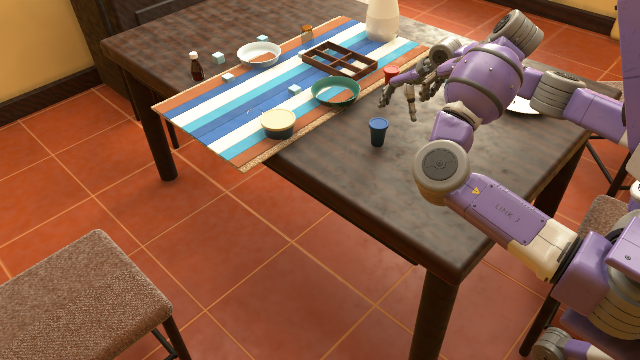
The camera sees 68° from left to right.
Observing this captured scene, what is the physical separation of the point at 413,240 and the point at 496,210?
41.2cm

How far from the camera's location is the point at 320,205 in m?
2.291

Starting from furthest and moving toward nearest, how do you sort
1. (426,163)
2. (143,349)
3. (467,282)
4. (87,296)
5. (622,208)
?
(467,282), (143,349), (622,208), (87,296), (426,163)

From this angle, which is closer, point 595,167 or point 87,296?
point 87,296

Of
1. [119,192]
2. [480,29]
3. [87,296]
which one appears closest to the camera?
[87,296]

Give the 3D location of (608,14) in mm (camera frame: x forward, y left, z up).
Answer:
(3451, -2109, 1210)

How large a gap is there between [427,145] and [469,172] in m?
0.080

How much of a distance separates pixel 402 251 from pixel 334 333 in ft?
2.523

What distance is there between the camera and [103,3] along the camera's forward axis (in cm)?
246.9

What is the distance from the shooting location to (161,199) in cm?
235.3

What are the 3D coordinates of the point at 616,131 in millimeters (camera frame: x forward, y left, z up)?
(948, -596, 97)

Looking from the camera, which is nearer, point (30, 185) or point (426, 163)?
point (426, 163)

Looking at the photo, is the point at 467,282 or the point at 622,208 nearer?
the point at 622,208

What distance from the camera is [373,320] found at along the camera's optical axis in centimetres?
182.8

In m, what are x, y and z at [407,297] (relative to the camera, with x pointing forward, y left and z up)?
(1.899, -0.352, -0.473)

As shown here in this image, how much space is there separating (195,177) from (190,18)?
806mm

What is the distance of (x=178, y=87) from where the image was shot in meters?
1.645

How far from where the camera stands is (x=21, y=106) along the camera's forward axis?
288.0cm

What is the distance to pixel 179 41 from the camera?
190.3 cm

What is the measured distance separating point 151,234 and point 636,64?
199.4 centimetres

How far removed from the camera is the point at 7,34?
269.8 cm

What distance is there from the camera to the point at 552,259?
26.25 inches

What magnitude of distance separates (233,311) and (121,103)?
177.1 centimetres
